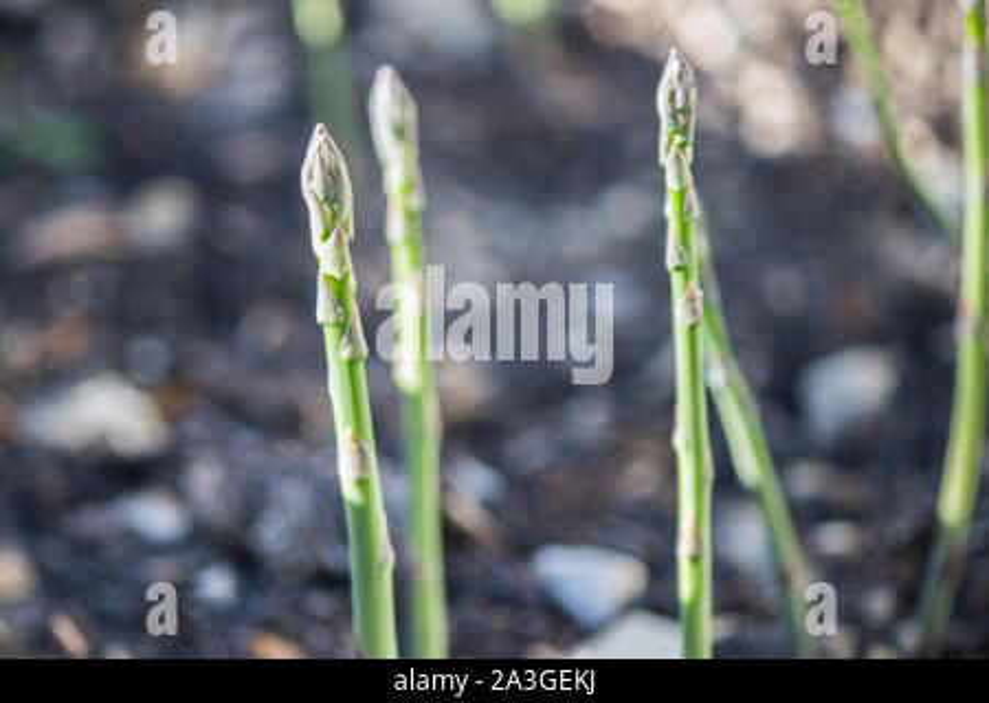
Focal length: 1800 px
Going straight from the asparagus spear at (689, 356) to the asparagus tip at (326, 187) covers 4.5 inches.
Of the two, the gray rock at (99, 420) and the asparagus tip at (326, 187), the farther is the gray rock.
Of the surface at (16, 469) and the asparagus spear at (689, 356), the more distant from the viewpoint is the surface at (16, 469).
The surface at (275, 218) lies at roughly 35.7 inches from the camera.
